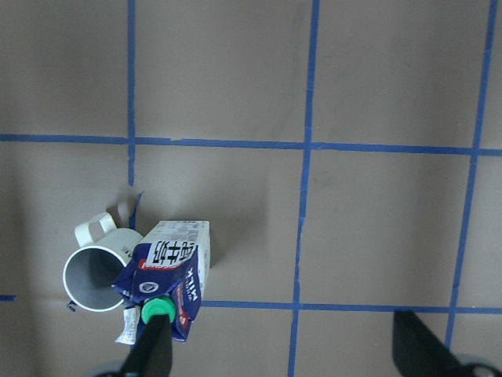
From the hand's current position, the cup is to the left.
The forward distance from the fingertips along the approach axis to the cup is 28 centimeters.
